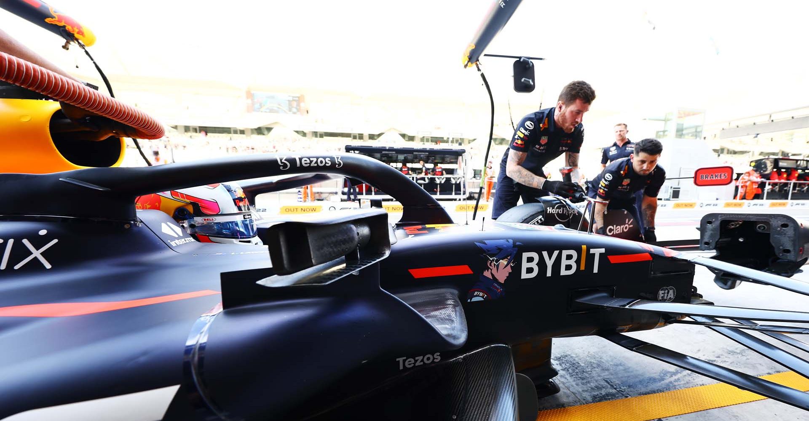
straight-line distance the helmet visor at (224, 227) to the driver helmet at (208, 211): 5.5cm
camera range to the helmet visor: 94.6cm
the spot at (530, 281) compared to the driver helmet, nearer: the spot at (530, 281)
the spot at (18, 205) camera depth: 54.1cm
shallower of the spot at (156, 180) and the spot at (718, 235): the spot at (156, 180)
